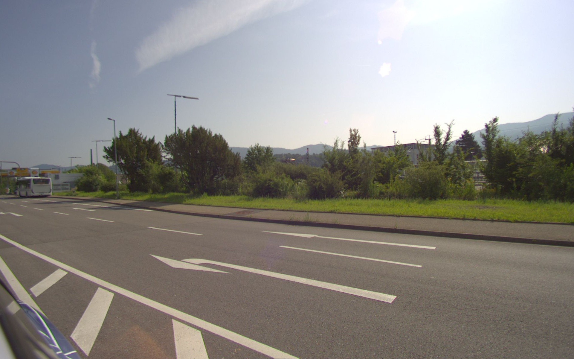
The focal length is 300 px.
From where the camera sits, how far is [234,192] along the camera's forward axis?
23255 millimetres

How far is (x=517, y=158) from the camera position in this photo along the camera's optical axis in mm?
14677

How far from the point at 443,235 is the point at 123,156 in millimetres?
34897

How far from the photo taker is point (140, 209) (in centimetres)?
2047

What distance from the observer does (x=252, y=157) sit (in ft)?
169

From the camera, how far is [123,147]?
3279cm

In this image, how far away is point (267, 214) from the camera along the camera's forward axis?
13086 millimetres

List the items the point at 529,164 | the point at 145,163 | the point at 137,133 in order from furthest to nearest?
the point at 137,133 → the point at 145,163 → the point at 529,164

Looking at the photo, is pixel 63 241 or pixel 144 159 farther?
pixel 144 159

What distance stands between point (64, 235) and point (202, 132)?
15.8 m

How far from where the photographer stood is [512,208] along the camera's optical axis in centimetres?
1074

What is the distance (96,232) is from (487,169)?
18567 millimetres

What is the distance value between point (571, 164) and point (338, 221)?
12257 millimetres

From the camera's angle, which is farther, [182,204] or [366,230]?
[182,204]

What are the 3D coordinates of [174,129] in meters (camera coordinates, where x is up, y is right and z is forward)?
(5.04, -11.32, 31.37)

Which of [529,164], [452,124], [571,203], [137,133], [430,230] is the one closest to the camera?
[430,230]

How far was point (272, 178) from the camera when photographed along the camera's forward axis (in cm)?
1989

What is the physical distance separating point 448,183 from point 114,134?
3014 centimetres

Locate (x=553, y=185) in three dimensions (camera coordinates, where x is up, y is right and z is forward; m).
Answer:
(-0.30, 11.01, 12.11)

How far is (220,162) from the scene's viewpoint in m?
23.2

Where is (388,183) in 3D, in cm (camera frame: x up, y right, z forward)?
(-29, 694, 1950)

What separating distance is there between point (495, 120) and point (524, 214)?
29.6 ft

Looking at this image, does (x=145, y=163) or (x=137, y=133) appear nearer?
(x=145, y=163)
